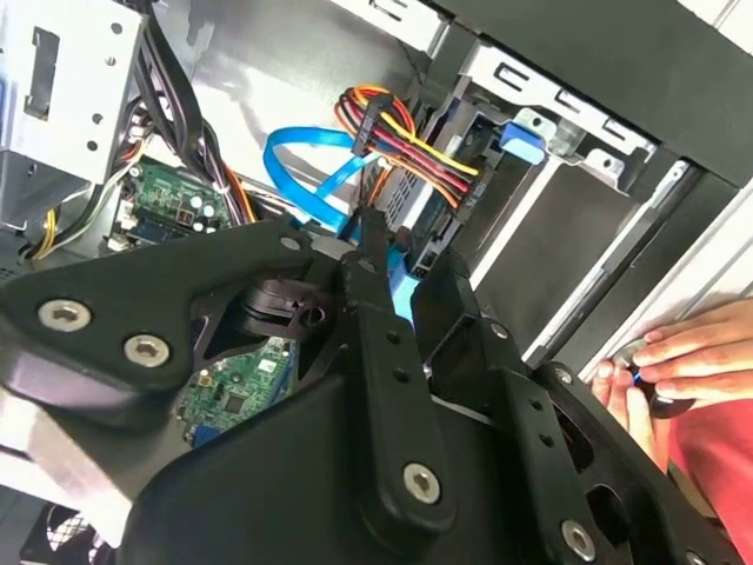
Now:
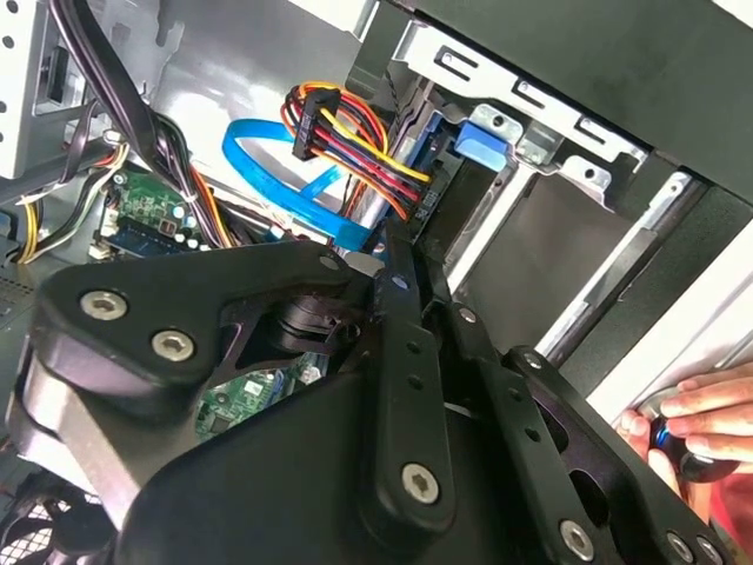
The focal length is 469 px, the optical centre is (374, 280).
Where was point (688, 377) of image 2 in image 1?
[653, 329]
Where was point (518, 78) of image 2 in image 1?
[560, 88]
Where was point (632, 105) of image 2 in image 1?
[649, 109]
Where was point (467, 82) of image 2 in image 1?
[519, 93]
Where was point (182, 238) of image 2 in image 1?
[201, 226]
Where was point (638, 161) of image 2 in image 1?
[648, 153]
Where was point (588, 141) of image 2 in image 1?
[612, 138]
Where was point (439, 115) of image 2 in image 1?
[481, 116]
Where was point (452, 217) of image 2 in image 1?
[491, 202]
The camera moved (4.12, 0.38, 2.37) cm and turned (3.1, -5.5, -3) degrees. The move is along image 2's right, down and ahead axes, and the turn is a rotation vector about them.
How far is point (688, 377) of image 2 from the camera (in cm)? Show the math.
In image 1: (653, 329)
Lens distortion: small
Corrected for the turn = (653, 329) rotated by (-3.1, 5.5, 3) degrees = (717, 376)
Shift in x = 717 − 688 = 29 px
Pixels from centre = 717 − 374 = 343 px
Depth = (focal length × move right − pixels from centre × move ahead) / shift = (469 × 4.12 − 343 × 2.37) / 29 = (1932.28 − 812.91) / 29 = 1119.37 / 29 = 38.6 cm
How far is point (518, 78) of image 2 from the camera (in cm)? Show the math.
In image 1: (560, 88)
Lens distortion: small
Corrected for the turn = (560, 88) rotated by (-3.1, 5.5, 3) degrees = (619, 121)
Shift in x = 619 − 518 = 101 px
Pixels from centre = 619 − 374 = 245 px
Depth = (focal length × move right − pixels from centre × move ahead) / shift = (469 × 4.12 − 245 × 2.37) / 101 = (1932.28 − 580.65) / 101 = 1351.63 / 101 = 13.4 cm
